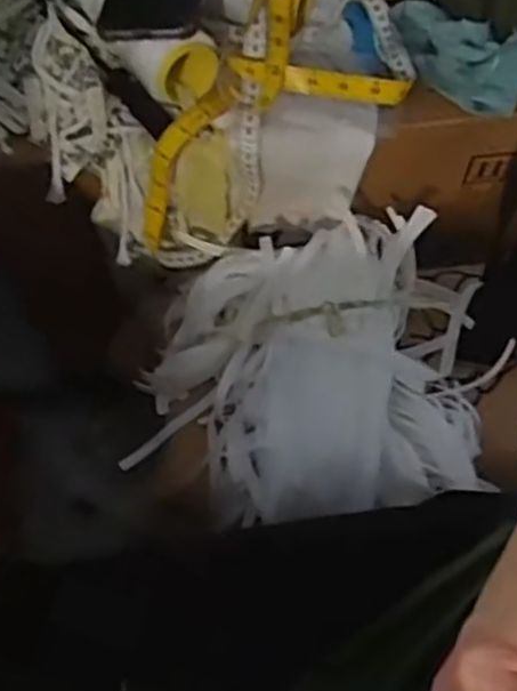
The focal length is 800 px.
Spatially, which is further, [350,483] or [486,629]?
[350,483]

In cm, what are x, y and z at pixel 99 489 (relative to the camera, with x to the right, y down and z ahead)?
(-21.3, 19.3, 108.2)

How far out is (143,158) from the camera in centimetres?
64.4

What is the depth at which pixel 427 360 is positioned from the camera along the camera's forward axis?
70.3 centimetres

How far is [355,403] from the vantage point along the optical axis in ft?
2.058

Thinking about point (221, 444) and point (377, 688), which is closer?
point (377, 688)

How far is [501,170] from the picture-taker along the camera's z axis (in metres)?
0.729

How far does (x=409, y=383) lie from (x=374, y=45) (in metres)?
0.295

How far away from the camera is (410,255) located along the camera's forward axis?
695 millimetres

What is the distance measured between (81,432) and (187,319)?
451 mm

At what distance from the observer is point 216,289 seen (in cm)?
66.9

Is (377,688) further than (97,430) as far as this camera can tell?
No

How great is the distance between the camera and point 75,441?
1070 millimetres

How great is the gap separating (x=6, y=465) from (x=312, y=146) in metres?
0.632

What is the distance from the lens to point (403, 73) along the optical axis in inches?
26.62

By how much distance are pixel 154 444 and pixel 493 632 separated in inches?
17.38

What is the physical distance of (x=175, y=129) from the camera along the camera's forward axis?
2.038 ft

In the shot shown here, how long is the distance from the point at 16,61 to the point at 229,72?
0.580ft

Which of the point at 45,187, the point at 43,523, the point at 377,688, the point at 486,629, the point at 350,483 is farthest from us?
the point at 43,523

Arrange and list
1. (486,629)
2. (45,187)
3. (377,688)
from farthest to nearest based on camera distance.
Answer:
(45,187) > (377,688) > (486,629)

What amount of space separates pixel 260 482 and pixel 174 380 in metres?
0.118

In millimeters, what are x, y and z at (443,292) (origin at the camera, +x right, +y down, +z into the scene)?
(164, -46, 710)

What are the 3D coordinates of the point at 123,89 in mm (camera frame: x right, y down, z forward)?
(-109, -207, 661)
